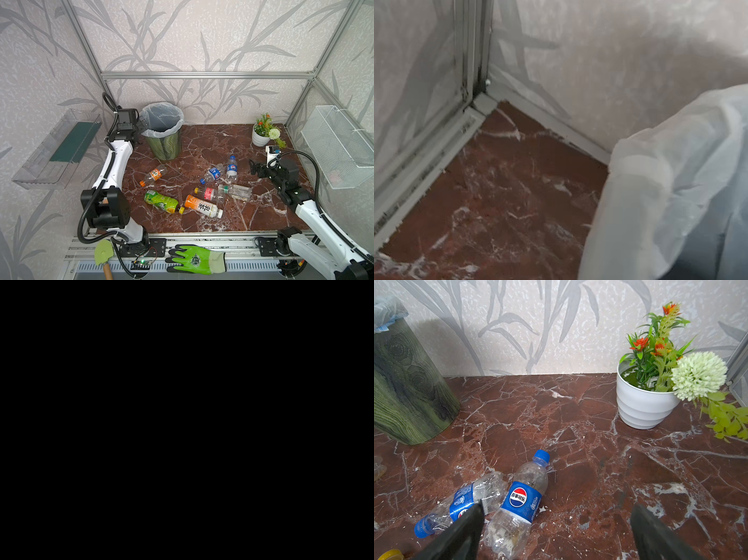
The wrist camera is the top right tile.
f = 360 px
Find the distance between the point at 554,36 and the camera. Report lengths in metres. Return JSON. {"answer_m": 0.430}
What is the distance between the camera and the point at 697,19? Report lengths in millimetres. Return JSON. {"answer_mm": 345}
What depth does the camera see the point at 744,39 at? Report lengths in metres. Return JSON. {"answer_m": 0.335}
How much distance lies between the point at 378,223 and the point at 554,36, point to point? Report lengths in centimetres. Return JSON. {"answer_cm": 27.5}
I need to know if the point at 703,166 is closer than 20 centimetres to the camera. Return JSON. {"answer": true}
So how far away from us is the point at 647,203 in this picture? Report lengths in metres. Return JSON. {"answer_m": 0.134}
